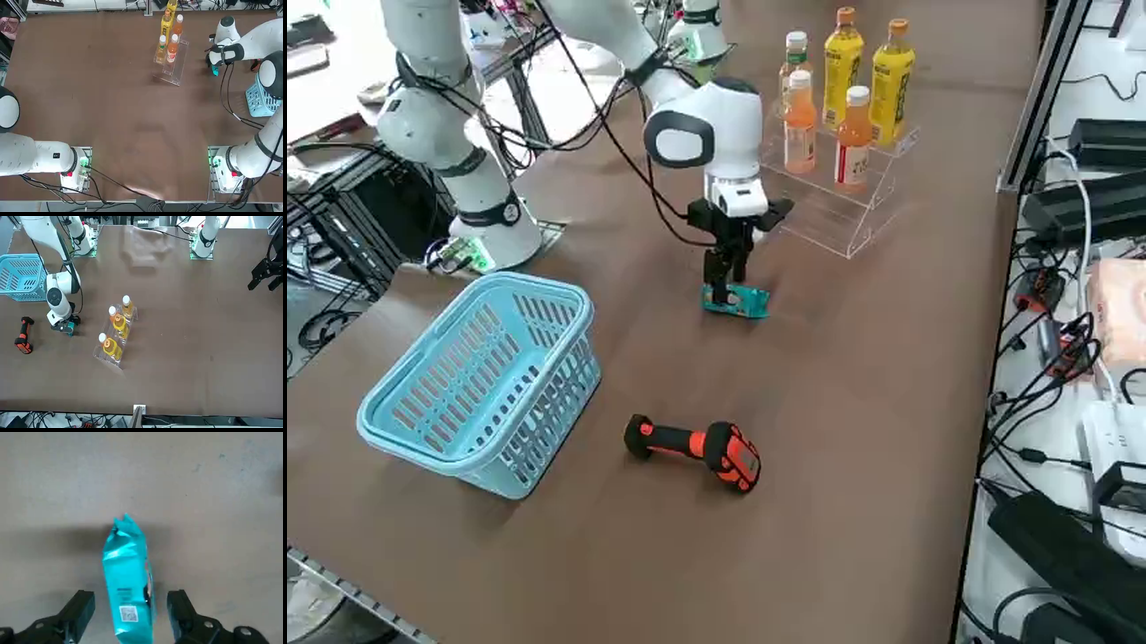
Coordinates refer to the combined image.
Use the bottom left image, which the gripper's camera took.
Query: Looking at the code @ (128, 613), how wide is it? Tell me briefly.
Result: To fit around the code @ (128, 613), the fingers should spread 1.5 centimeters.
Query: How far does the code @ (128, 613) lie from the point of view of this shot? Tell me briefly.
Result: Relative to the camera, the code @ (128, 613) sits at a depth of 14.7 centimeters.
